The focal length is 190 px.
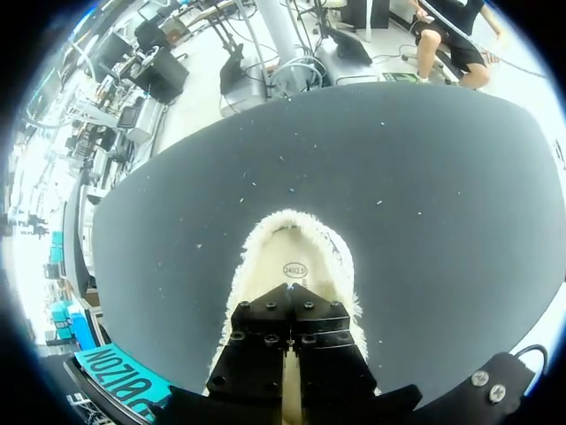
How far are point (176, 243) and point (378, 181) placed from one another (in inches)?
10.05

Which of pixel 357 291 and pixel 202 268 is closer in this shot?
pixel 357 291

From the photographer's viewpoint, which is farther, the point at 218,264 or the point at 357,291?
the point at 218,264

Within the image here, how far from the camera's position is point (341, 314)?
0.241ft

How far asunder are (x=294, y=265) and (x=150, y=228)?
26.2 centimetres

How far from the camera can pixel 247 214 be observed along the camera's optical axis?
0.197m

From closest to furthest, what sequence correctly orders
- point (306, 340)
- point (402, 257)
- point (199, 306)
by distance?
point (306, 340) → point (402, 257) → point (199, 306)

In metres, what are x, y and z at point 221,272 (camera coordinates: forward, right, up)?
(0.191, -0.067, -0.067)

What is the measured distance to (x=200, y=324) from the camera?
0.183m

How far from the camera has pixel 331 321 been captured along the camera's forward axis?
70 millimetres

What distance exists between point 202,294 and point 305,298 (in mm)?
156

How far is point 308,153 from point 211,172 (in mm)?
127

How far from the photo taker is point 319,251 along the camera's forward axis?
0.112m

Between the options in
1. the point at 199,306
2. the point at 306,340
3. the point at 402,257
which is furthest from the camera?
the point at 199,306

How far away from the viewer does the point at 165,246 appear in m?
0.230

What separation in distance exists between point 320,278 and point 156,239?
0.253 metres

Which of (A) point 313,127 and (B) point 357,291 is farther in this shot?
(A) point 313,127

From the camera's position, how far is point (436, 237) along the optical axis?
13.1 centimetres

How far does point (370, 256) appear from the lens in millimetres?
150

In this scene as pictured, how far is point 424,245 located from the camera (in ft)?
0.439

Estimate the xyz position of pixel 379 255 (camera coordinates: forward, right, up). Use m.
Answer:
(0.147, 0.086, -0.039)

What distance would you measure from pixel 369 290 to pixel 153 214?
0.319m

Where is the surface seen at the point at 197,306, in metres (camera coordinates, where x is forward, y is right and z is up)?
(0.190, -0.103, -0.116)
